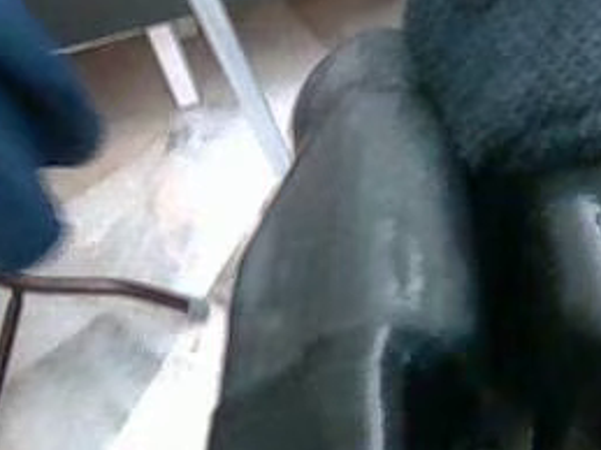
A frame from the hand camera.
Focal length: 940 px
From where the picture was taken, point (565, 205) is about 6.0 cm away.
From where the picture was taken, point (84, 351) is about 136.9 cm away.
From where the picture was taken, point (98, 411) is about 127.7 cm away.
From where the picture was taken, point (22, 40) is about 46.2 cm away.
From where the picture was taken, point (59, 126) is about 48.7 cm away.
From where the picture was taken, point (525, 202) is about 6.3 cm away.
